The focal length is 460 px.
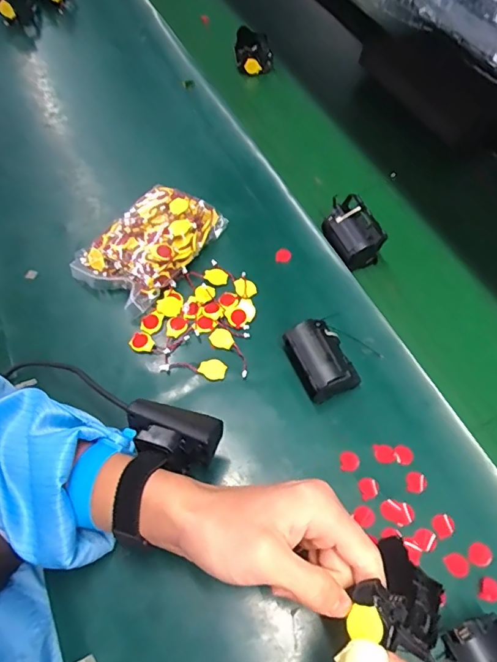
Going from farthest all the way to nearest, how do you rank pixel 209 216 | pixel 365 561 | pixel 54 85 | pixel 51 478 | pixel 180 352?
pixel 54 85 → pixel 209 216 → pixel 180 352 → pixel 51 478 → pixel 365 561

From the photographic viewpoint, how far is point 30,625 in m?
0.472

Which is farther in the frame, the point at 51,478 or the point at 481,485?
the point at 481,485

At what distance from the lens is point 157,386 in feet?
1.383

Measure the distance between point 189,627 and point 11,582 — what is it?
0.283 metres

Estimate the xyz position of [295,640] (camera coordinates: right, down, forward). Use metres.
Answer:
(0.033, 0.218, 0.327)

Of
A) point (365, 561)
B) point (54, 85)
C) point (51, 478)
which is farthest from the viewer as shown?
point (54, 85)

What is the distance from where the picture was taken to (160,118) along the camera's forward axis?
0.598 metres

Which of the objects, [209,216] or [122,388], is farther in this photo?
[209,216]

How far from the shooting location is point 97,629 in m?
0.329

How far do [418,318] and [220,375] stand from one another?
9.42 inches

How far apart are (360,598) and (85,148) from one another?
0.580 meters

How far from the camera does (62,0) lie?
0.722 metres

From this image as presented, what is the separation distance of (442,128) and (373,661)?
0.611m

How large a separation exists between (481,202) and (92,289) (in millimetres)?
526

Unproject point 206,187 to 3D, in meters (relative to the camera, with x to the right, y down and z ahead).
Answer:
(-0.051, -0.175, 0.566)

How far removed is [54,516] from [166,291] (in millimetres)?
237

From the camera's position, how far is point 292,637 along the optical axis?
32.9cm

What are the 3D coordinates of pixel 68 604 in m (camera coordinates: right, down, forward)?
(-0.128, 0.195, 0.332)

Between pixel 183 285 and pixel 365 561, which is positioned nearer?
pixel 365 561

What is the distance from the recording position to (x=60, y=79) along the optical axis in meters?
0.633

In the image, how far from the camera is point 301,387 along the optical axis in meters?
0.426

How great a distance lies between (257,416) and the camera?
40.5cm
